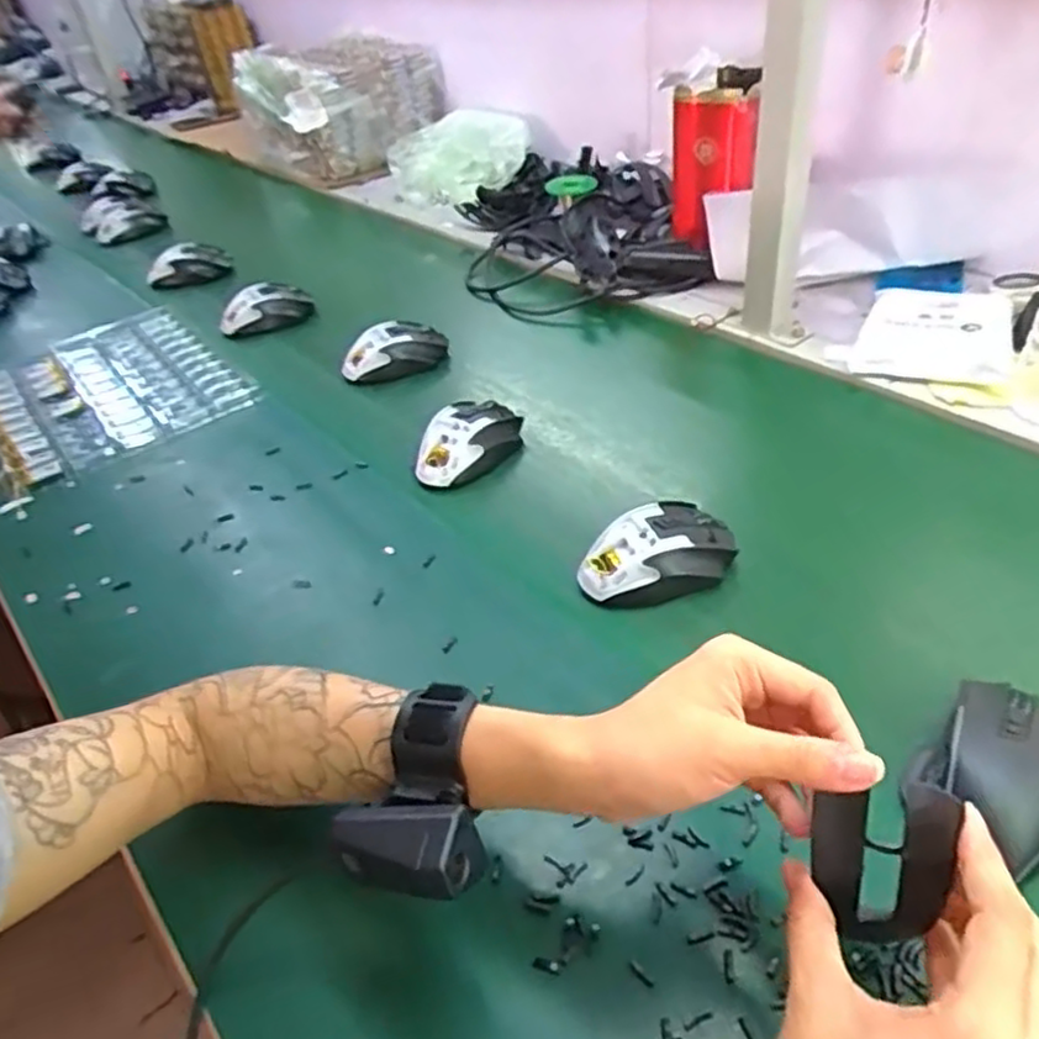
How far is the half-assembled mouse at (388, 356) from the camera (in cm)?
86.4
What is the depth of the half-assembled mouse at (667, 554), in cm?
57.9
